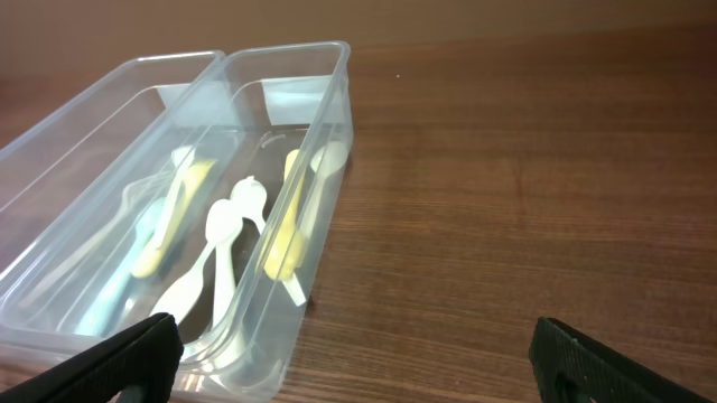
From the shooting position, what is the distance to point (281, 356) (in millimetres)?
222

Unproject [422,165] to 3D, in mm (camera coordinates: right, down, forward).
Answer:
(67, -35, 358)

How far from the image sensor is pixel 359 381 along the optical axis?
0.724 feet

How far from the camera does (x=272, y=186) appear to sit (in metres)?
0.364

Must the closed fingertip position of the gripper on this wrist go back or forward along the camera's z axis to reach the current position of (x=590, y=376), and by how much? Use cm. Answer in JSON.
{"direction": "back", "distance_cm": 2.3}

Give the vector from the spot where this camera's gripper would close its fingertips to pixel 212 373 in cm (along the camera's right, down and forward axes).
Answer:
(-6.4, 4.3, 6.8)

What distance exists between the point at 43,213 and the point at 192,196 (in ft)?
0.419

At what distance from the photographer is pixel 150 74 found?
1.362 ft

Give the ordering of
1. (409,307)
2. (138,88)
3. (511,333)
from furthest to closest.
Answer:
(138,88), (409,307), (511,333)

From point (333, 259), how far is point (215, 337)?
14.2cm

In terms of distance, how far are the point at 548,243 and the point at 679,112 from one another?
0.234 meters

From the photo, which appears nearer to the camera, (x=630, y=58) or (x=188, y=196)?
(x=188, y=196)

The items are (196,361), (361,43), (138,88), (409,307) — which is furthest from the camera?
(361,43)

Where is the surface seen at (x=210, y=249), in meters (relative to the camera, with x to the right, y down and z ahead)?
(-0.119, 0.040, 0.297)

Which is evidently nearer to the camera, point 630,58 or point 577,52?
point 630,58

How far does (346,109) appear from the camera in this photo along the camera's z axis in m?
0.355

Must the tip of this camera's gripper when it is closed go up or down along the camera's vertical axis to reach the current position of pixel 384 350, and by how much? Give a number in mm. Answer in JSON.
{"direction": "down", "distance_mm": 61}

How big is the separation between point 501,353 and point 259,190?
0.245 meters

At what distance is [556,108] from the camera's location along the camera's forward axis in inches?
15.55

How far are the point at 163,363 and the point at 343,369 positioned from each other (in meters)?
0.160

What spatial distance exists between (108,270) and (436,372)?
0.284m

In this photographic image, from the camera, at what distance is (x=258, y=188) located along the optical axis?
1.149 ft

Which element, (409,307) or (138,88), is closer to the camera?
(409,307)

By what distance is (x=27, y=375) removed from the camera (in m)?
0.255

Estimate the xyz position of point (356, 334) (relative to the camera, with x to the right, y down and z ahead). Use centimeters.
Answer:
(0.1, 8.9, 24.2)

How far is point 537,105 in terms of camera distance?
0.404 metres

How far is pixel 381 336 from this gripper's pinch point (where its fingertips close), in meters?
0.156
